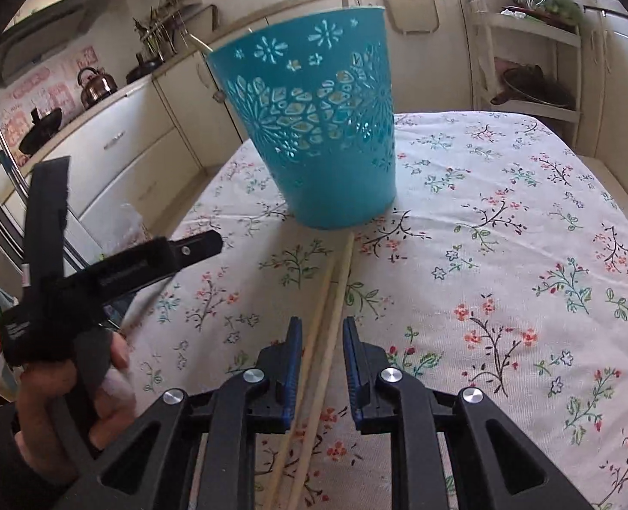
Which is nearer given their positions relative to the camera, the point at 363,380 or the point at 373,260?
the point at 363,380

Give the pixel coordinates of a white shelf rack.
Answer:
(529, 61)

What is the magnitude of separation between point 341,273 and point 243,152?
0.299 meters

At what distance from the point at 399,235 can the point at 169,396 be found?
0.175 metres

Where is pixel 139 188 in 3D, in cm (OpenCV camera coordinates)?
(-87.8, -33.8, 108.9)

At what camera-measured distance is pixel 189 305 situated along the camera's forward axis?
7.89 inches

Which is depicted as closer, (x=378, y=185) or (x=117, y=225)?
(x=378, y=185)

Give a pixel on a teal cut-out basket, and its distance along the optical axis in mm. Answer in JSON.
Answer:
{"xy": [319, 138], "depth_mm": 150}

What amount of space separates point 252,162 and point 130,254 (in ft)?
0.894

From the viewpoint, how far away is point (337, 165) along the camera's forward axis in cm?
16.6

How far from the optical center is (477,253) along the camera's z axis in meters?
0.156

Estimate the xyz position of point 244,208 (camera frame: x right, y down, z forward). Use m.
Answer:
(-0.075, -0.050, 0.276)

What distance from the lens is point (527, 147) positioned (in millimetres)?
214

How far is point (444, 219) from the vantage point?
0.610ft

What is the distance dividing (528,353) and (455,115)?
33.7 centimetres

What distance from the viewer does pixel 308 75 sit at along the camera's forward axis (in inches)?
4.62

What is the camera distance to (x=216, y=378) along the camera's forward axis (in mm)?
148

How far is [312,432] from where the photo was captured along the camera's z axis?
4.44 inches

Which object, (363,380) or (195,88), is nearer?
(363,380)
